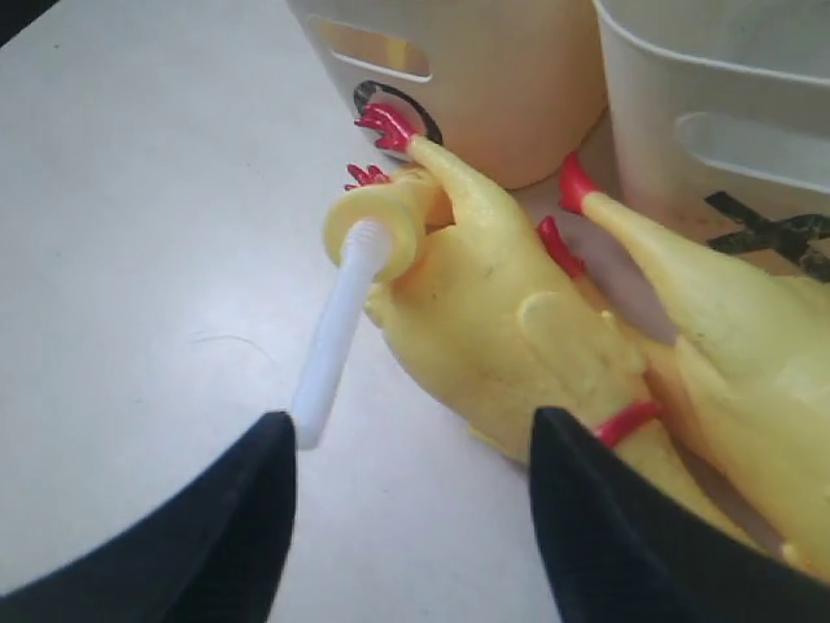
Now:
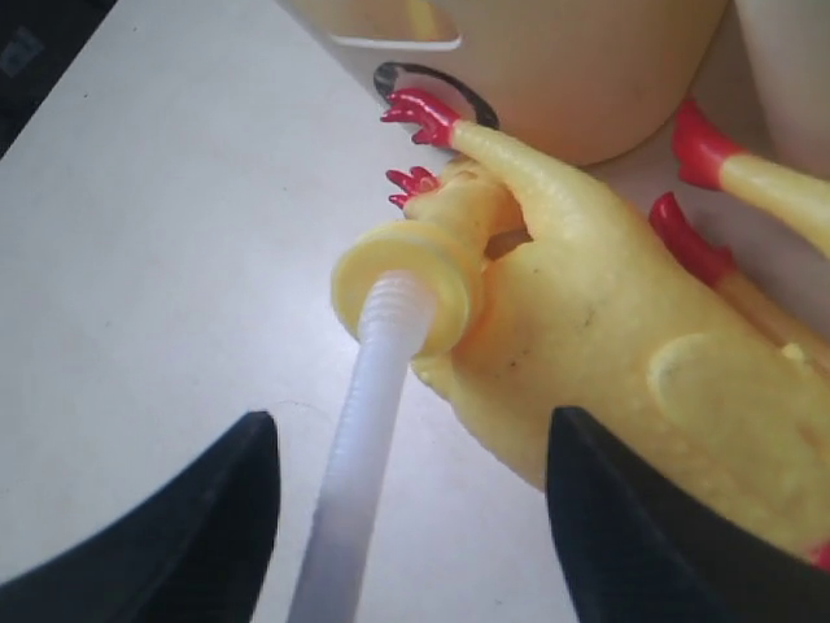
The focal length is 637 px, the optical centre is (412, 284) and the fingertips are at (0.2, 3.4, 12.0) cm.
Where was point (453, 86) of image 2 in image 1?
[415, 109]
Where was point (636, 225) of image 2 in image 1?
[527, 225]
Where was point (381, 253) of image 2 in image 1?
[364, 204]
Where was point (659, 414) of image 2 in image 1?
[521, 337]
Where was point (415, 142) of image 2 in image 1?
[377, 146]
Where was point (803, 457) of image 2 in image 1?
[599, 371]
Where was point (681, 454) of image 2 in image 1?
[531, 363]
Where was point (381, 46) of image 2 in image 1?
[368, 67]
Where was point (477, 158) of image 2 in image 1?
[425, 164]
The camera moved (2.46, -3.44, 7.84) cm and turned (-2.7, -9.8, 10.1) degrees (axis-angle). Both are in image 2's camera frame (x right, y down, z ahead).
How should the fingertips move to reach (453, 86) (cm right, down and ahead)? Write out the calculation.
Same point in image 1: (415, 109)
Lens distortion: small
Corrected for the turn = (415, 109) rotated by (2.7, 9.8, -10.1) degrees = (491, 67)
Parallax in x = 491 - 453 = 38 px
Pixels from centre = 491 - 412 = 79 px
Depth = (focal length × move right - pixels from centre × move ahead) / parallax = (637 × 2.46 - 79 × 7.84) / 38 = (1567.02 - 619.36) / 38 = 947.66 / 38 = 24.9 cm
Right of the camera = (x - centre x) × depth / focal length = (453 - 412) × 24.9 / 637 = 1.6 cm
Down from the camera = (y - centre y) × depth / focal length = (86 - 284) × 24.9 / 637 = -7.7 cm
From the fingertips = (right, down, depth) - fingertips = (1.6, -7.7, 24.9) - (0.2, 3.4, 12.0) = (1.4, -11.1, 12.9) cm
Between the fingers? no
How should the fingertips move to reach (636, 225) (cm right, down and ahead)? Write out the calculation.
Same point in image 1: (527, 225)
Lens distortion: small
Corrected for the turn = (527, 225) rotated by (2.7, 9.8, -10.1) degrees = (629, 161)
Parallax in y = 161 - 225 = -64 px
Pixels from centre = 161 - 284 = -123 px
Depth = (focal length × move down - pixels from centre × move ahead) / parallax = (637 × (-3.44) - (-123) × 7.84) / (-64) = (-2191.28 - (-964.32)) / (-64) = -1226.96 / (-64) = 19.2 cm
Right of the camera = (x - centre x) × depth / focal length = (636 - 412) × 19.2 / 637 = 6.8 cm
Down from the camera = (y - centre y) × depth / focal length = (225 - 284) × 19.2 / 637 = -1.8 cm
From the fingertips = (right, down, depth) - fingertips = (6.8, -1.8, 19.2) - (0.2, 3.4, 12.0) = (6.6, -5.2, 7.2) cm
Between the fingers? no
